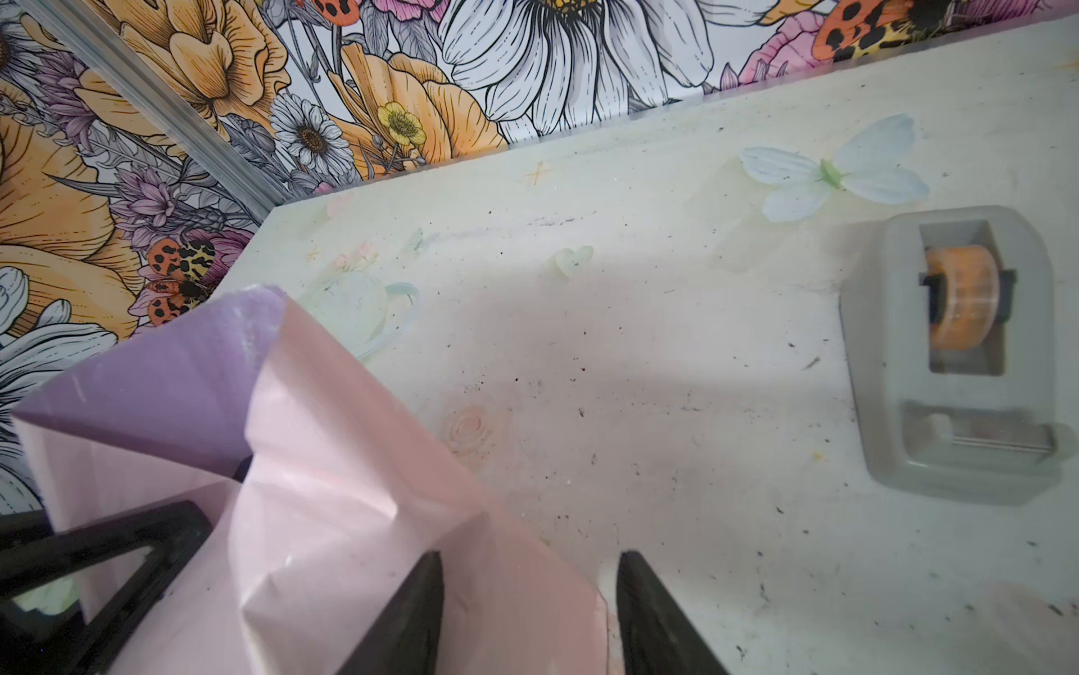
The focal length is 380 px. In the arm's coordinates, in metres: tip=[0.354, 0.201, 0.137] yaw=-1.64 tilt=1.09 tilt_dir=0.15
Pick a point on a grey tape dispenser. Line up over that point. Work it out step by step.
Grey tape dispenser: pixel (957, 361)
Spot straight below the gripper: (623, 596)
Offset right in the image ≈ 0.159 m
Offset up in the image ≈ 0.075 m
Image right, in the arm's axes = (cos(yaw), sin(yaw)) = (cos(-1.64), sin(-1.64)) = (-0.069, -0.998)
Image up, in the arm's axes = (-sin(yaw), cos(yaw)) = (0.998, -0.069)
Move = offset right × image right + offset up × image up = 0.159 × (-0.069, -0.998) + 0.075 × (0.998, -0.069) = (0.064, -0.164) m
New position = tip + move = (0.354, 0.201) + (0.064, -0.164) = (0.418, 0.037) m
Length of the move = √(0.064² + (-0.164)²) = 0.176 m
Lined up to begin with (within 0.02 m)? 0.176 ≥ 0.02, so no
